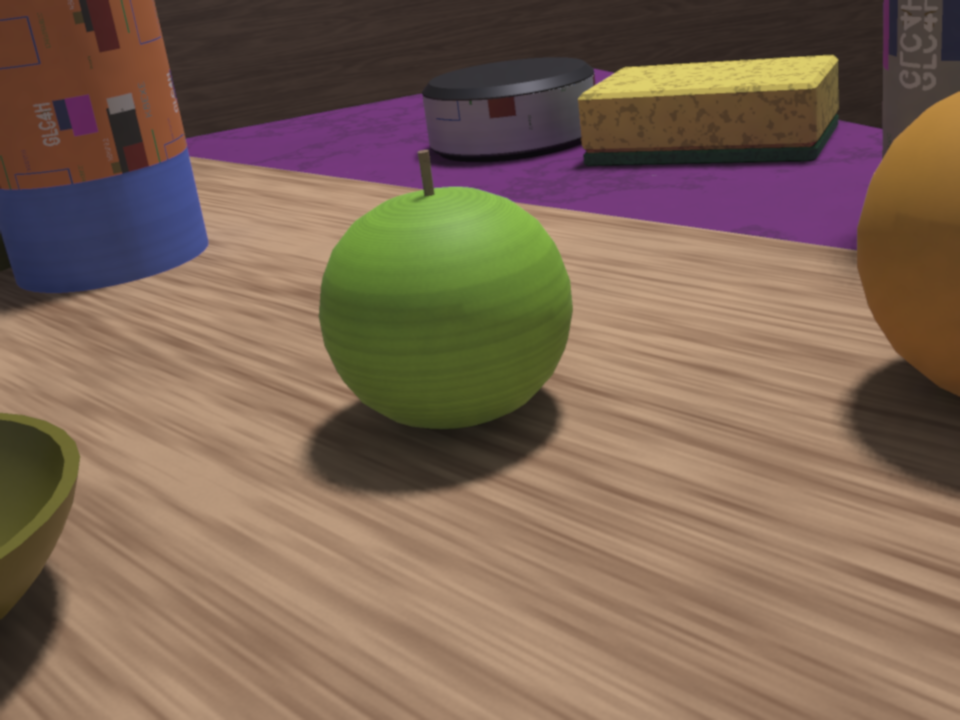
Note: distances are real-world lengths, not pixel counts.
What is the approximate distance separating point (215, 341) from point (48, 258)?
0.107 m

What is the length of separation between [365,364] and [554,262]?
1.92 inches

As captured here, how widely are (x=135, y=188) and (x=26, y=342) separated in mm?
75

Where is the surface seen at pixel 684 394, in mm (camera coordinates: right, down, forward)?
(50, 8, 275)

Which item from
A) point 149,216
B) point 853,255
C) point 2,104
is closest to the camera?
point 853,255

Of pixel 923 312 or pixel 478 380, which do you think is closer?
pixel 923 312

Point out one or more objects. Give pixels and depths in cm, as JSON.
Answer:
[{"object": "sponge", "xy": [711, 113], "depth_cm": 46.9}]

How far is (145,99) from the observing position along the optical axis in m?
0.414

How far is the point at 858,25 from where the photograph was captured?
3.671 m

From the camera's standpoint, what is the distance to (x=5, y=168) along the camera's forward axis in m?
0.408

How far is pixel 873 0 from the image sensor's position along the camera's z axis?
366.1cm

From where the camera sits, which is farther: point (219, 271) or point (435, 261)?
point (219, 271)

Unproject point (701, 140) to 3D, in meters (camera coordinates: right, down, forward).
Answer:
(0.093, -0.092, 0.475)

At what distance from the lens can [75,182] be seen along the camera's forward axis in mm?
406

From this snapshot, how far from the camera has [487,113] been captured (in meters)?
0.520

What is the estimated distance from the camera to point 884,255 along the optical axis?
232 mm

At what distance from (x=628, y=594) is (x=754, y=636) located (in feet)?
0.080

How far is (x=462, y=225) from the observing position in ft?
0.812
